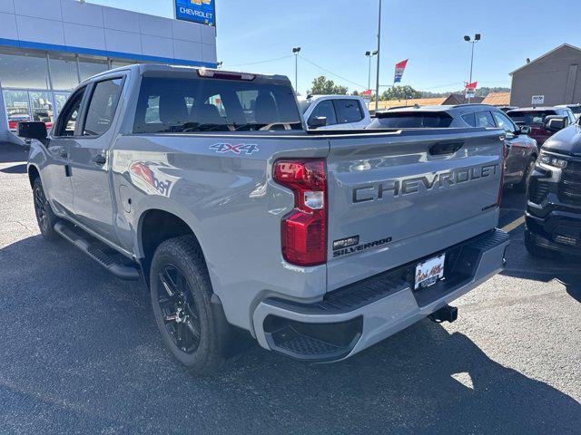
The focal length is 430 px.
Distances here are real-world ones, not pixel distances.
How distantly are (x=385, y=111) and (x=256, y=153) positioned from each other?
5843 mm

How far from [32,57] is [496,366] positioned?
24.1 m

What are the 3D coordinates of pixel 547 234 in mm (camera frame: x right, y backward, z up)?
(2555, -4246, -167)

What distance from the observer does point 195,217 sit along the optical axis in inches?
95.3

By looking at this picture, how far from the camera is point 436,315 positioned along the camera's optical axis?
9.29ft

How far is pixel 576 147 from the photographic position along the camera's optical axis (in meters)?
4.12

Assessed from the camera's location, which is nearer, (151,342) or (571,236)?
(151,342)

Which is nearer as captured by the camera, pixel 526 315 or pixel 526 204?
pixel 526 315

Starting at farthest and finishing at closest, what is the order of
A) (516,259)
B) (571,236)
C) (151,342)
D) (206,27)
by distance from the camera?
1. (206,27)
2. (516,259)
3. (571,236)
4. (151,342)

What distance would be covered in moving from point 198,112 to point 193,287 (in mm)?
1766

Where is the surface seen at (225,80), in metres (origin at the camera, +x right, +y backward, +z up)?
(-0.59, -3.89, 1.25)

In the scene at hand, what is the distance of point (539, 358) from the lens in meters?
2.97

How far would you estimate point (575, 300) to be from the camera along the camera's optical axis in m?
3.88

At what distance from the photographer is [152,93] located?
3.45 meters

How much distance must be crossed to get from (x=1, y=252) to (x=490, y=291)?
572 centimetres

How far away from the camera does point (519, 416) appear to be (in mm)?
2414

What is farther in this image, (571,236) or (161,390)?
(571,236)

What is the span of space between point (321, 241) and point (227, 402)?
4.23 ft

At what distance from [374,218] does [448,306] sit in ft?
3.54

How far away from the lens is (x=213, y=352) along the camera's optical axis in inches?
100

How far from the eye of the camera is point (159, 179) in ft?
8.91

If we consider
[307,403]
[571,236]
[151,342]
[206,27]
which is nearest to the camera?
[307,403]

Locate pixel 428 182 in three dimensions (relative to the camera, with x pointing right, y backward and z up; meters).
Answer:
(0.78, -2.42, 0.20)
